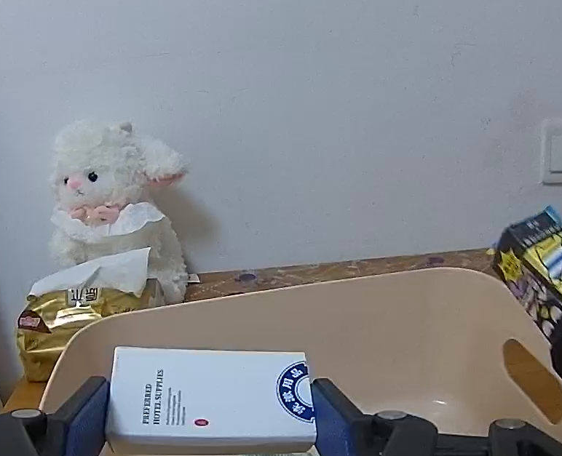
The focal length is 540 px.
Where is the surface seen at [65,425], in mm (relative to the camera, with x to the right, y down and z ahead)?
(-44, 41, 101)

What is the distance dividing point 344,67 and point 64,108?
1.121 feet

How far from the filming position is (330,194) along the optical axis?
67.7 cm

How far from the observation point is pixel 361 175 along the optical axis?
672 millimetres

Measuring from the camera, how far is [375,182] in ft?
2.217

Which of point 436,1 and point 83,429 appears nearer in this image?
point 83,429

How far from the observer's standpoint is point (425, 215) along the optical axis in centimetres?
69.4

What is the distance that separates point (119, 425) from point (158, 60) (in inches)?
21.82

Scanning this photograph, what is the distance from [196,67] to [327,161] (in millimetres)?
193

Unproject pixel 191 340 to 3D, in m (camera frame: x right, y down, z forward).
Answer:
(-0.059, 0.076, 0.358)

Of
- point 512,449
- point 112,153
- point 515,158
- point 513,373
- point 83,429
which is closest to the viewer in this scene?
point 512,449

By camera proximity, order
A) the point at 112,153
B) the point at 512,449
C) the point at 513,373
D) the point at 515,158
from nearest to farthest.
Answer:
the point at 512,449
the point at 513,373
the point at 112,153
the point at 515,158

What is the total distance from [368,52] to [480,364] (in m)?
0.400

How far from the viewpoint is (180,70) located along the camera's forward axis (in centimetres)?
61.5

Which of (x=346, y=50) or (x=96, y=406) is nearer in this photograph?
(x=96, y=406)

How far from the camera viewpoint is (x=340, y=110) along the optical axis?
0.645 m

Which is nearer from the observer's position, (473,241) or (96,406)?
(96,406)

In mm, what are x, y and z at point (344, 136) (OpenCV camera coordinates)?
(79, -111, 655)

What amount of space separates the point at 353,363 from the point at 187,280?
0.291 meters

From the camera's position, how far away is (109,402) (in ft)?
0.421

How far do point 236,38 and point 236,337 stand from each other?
0.385 metres

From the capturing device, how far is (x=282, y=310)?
1.207 ft

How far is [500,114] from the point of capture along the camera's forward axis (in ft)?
2.165
